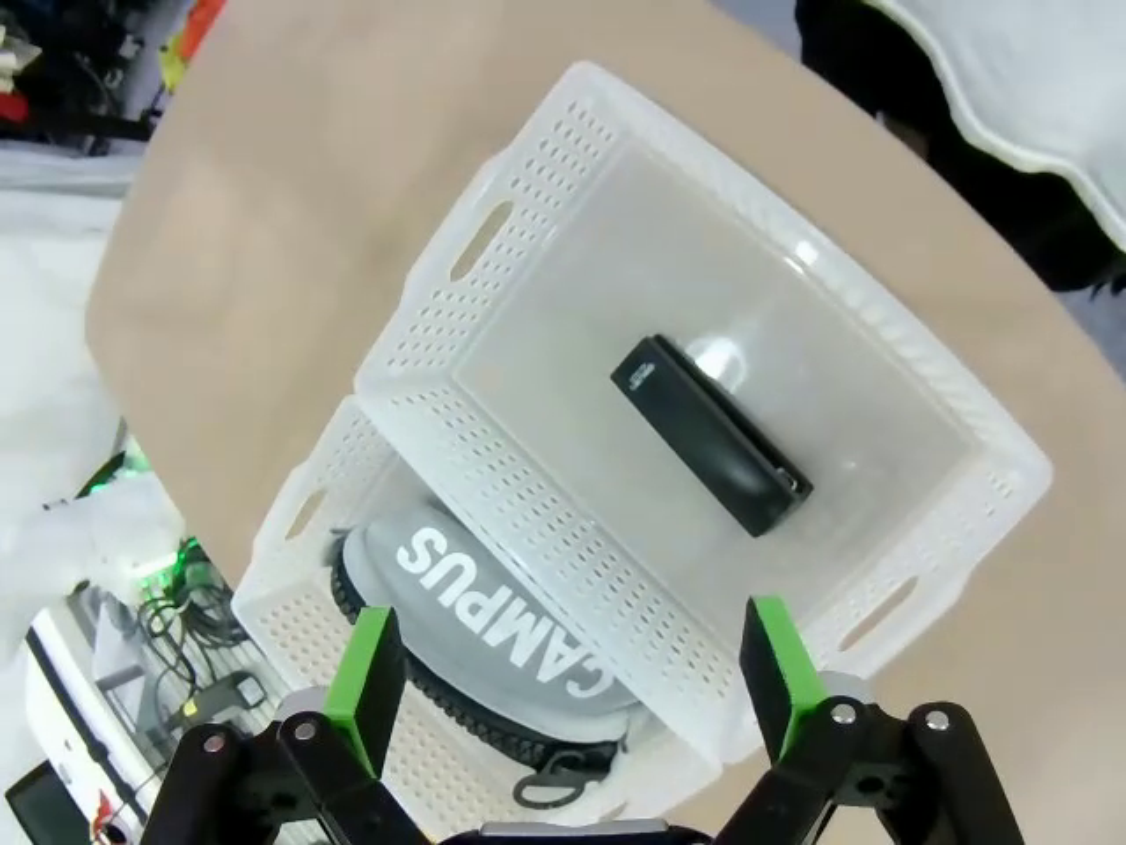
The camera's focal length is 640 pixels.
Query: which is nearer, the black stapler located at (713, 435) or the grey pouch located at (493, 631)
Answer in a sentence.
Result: The nearer to the camera, of the black stapler located at (713, 435) and the grey pouch located at (493, 631), is the black stapler.
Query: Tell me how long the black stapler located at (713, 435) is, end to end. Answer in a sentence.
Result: In real life, the black stapler located at (713, 435) is about 10.9 cm long.
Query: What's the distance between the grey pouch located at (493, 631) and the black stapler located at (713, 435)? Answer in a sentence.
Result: The actual distance between the grey pouch located at (493, 631) and the black stapler located at (713, 435) is close to 17.2 cm.
